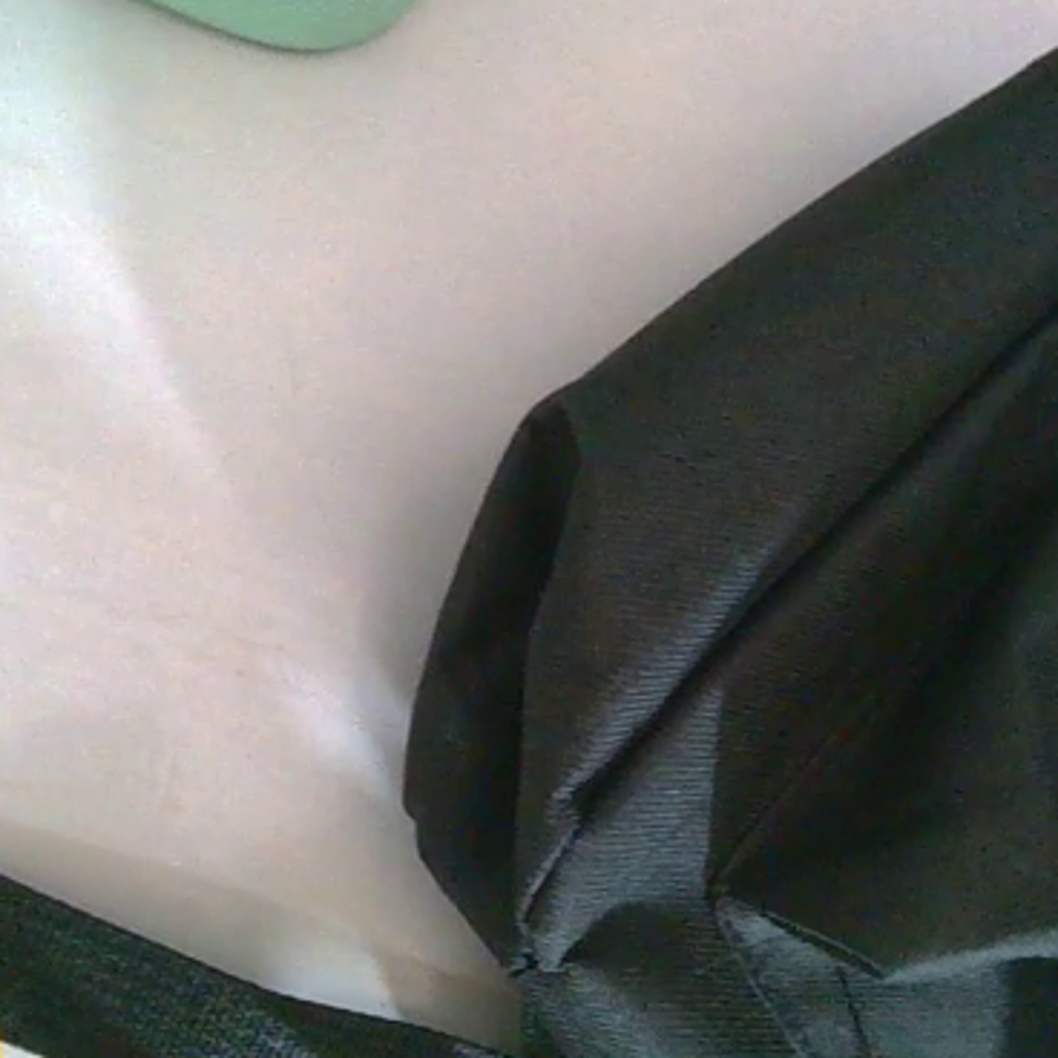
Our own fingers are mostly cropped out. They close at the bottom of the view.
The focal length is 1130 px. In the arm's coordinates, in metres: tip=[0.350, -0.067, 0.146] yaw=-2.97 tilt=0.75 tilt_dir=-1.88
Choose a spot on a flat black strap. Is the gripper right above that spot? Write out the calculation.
Flat black strap: pixel (53, 973)
Going straight down, the gripper lands at: (288, 912)
Error right in the picture ~ -0.040 m
Error up in the picture ~ -0.008 m
Picture right, in the arm's axes = (cos(yaw), sin(yaw)) = (cos(-2.97), sin(-2.97)) = (-0.985, -0.171)
Picture up, in the arm's axes = (-sin(yaw), cos(yaw)) = (0.171, -0.985)
Move = error right * picture right + error up * picture up = -0.040 * (-0.985, -0.171) + (-0.008) * (0.171, -0.985) = (0.038, 0.015) m
New position = tip + move = (0.350, -0.067) + (0.038, 0.015) = (0.388, -0.052) m
Length of the move = sqrt(0.038**2 + 0.015**2) = 0.041 m
Lined up (within 0.02 m)? 0.041 >= 0.02, so no
